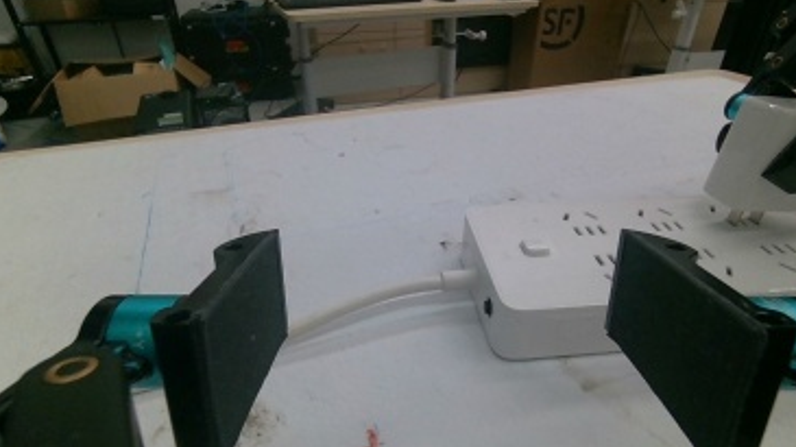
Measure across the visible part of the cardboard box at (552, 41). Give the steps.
Physical size ≈ 58.2 cm
Edge pixels: (513, 41), (620, 41)
Size in pixels = 620 - 513 = 107 px
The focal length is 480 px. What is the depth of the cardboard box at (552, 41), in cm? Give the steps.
Depth = focal length × physical size / size in pixels = 480 × 58.2 / 107 = 261.1 cm
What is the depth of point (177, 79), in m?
2.245
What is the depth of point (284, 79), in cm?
264.4
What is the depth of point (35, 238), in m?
0.295
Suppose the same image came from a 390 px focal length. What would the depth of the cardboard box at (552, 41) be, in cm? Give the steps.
Depth = focal length × physical size / size in pixels = 390 × 58.2 / 107 = 212.1 cm
